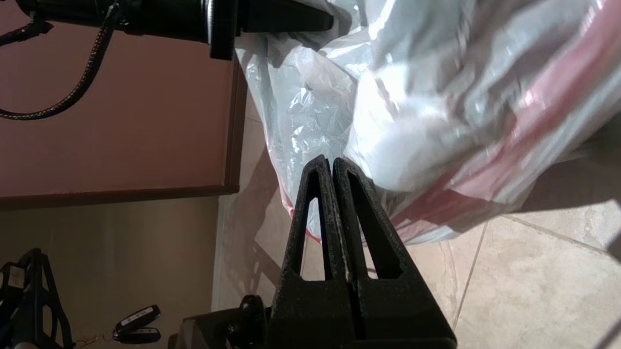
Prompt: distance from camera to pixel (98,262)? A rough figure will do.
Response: 0.90 metres

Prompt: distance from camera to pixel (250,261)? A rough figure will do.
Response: 0.86 metres

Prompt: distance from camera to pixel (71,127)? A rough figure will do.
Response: 0.69 metres

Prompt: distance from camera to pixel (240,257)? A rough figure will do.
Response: 0.90 metres

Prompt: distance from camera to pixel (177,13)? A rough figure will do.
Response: 0.24 metres

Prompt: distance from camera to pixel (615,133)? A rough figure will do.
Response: 0.31 metres

